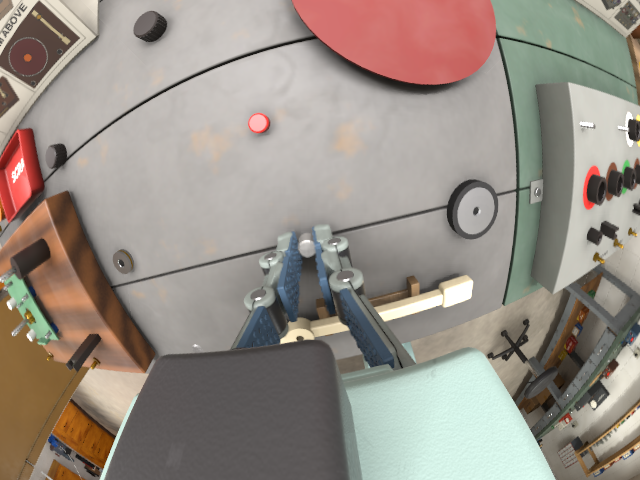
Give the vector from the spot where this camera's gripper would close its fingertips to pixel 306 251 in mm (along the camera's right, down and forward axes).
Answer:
(-1, -2, 10)

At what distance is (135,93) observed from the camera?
13.7 centimetres

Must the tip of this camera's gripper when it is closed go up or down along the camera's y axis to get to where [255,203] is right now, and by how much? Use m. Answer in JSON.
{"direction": "up", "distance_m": 0.038}

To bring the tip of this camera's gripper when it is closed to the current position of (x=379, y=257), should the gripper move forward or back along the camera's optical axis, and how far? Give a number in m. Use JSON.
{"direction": "forward", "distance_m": 0.032}

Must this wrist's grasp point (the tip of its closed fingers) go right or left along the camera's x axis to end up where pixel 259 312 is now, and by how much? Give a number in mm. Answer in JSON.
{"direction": "left", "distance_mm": 18}

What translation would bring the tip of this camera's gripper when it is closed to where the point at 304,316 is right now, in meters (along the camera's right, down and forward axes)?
(-0.006, 0.062, 0.053)

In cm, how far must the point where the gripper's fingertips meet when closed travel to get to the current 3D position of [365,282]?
6.9

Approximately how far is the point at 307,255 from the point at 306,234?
0.67 inches

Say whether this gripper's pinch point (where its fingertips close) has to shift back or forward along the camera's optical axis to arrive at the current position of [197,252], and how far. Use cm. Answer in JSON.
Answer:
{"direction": "forward", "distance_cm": 2.3}

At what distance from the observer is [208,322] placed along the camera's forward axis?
22.5 centimetres

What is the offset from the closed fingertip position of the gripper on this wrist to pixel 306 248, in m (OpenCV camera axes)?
(-0.001, -0.004, 0.009)

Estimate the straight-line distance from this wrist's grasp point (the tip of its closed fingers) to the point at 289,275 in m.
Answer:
0.037

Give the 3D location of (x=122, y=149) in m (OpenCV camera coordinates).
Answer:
(-0.168, -0.077, 0.154)

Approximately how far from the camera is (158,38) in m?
0.120

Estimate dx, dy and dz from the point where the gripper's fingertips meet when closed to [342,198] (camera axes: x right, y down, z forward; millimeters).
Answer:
(26, -41, 11)

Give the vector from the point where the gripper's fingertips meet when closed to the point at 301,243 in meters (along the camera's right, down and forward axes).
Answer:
(-0.005, -0.008, 0.008)

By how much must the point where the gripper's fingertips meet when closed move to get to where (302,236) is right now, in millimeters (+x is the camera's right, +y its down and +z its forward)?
(-4, -13, 17)

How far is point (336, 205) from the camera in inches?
7.26
